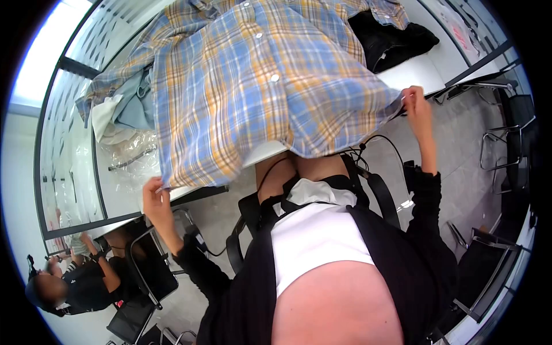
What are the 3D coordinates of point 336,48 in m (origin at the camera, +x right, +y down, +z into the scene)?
(0.133, -0.252, 0.282)

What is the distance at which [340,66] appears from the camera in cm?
28.4

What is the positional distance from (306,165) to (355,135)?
0.769 ft

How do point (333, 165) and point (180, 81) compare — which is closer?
point (180, 81)

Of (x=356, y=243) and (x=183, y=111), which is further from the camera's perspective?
(x=183, y=111)

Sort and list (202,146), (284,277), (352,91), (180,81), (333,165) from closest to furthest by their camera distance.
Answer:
(284,277)
(352,91)
(202,146)
(180,81)
(333,165)

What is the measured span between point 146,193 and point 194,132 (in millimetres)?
156

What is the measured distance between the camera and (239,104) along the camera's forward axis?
0.280 metres

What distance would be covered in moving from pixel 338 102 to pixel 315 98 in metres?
0.045

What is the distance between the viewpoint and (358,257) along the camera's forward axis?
6.64 inches

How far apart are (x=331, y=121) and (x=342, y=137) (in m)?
0.044

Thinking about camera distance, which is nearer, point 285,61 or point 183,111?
point 285,61

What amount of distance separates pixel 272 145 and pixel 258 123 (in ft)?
0.274

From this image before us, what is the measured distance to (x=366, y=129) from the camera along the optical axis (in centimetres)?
34.3

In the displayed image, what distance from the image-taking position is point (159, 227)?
287 mm

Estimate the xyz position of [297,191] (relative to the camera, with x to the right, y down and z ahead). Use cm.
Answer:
(6.7, 5.3, 45.2)

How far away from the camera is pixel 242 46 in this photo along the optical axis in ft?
0.956

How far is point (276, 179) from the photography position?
568 millimetres

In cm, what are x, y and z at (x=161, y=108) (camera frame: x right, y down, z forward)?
(-23.6, -13.3, 31.0)

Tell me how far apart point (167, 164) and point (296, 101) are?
282 mm

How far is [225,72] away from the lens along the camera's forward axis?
30.3 centimetres

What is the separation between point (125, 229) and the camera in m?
0.601

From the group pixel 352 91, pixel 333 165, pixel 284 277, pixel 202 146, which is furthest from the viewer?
pixel 333 165
